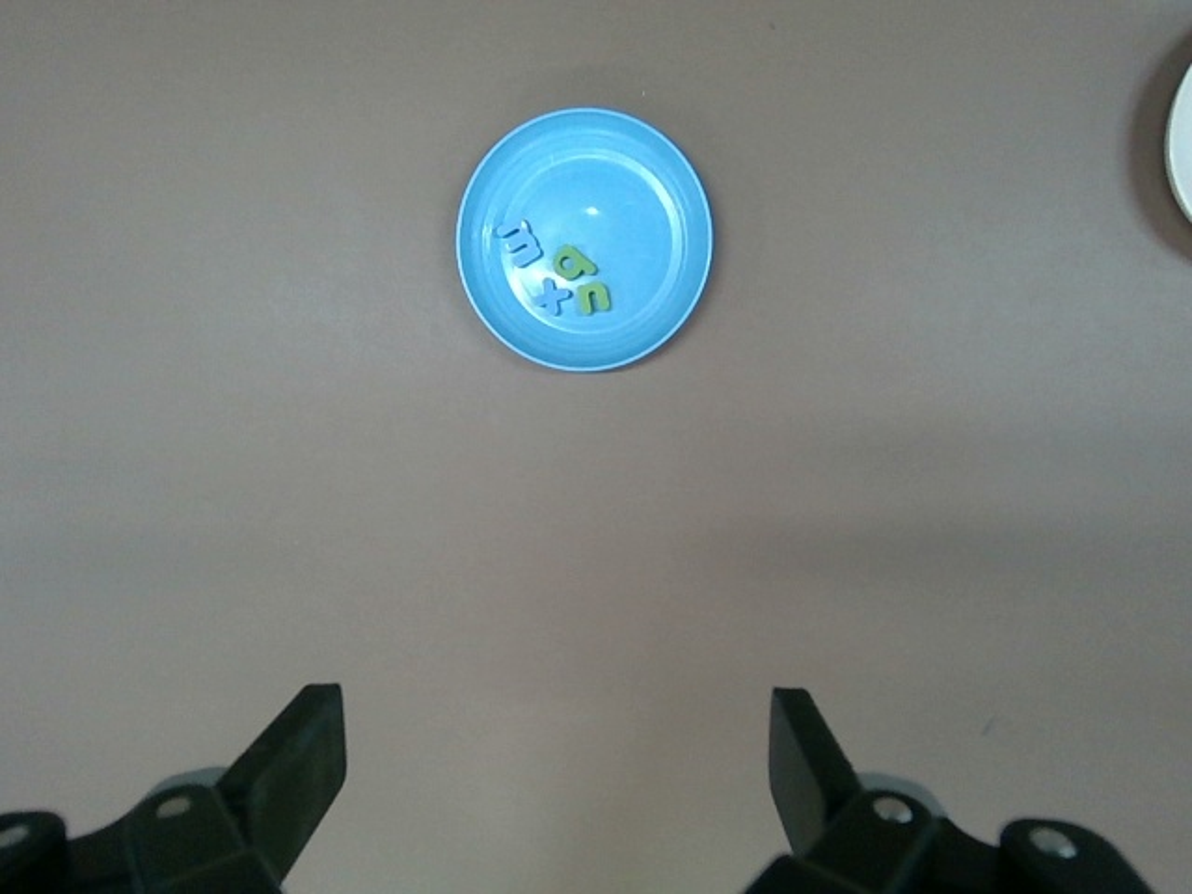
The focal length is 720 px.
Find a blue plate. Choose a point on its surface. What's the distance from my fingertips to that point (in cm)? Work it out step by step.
Where the fingertips would meet: pixel (556, 728), depth: about 16.4 cm
Blue plate: pixel (585, 218), depth: about 57.6 cm
Ahead = object depth - fingertip depth = 57.6 - 16.4 = 41.2 cm
Right of the fingertips: about -0.3 cm
Down from the fingertips: about -25.1 cm
Straight-line distance = sqrt(ahead^2 + right^2 + down^2) = sqrt(41.2^2 + (-0.3)^2 + (-25.1)^2) = 48.2 cm
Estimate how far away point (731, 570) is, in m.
0.609
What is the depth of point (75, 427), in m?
0.626
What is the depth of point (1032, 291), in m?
0.568
